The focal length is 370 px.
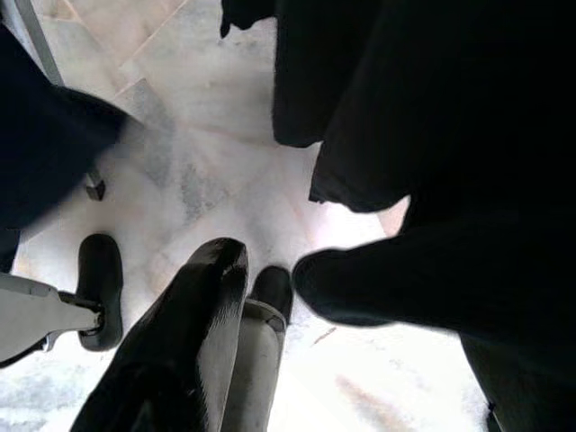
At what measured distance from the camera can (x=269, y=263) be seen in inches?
24.63

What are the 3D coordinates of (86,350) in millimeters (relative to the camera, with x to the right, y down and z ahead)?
(-330, 231, 596)

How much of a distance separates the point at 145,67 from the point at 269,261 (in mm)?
395

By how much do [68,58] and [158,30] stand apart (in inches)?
6.31

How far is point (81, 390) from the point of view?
2.035ft

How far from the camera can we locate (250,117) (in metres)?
0.621

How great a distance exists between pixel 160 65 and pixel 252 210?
29.3cm

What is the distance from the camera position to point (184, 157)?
61.9 centimetres

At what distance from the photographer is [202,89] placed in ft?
2.030

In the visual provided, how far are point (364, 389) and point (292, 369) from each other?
12.8 centimetres

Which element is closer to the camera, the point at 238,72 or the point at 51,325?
the point at 51,325

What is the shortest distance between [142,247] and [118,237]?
0.147 ft

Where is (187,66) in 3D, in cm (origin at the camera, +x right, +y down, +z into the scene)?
(-16.9, -24.8, 61.8)

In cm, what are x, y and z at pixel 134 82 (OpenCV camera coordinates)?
(-25.9, -22.0, 61.7)

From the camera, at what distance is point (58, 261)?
0.613 m

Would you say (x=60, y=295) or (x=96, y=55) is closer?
(x=60, y=295)

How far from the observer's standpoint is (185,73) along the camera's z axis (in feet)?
2.028

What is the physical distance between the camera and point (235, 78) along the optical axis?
61.9 cm

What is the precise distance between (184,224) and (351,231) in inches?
11.36

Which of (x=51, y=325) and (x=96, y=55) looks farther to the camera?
(x=96, y=55)

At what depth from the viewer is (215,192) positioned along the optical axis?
2.042 feet
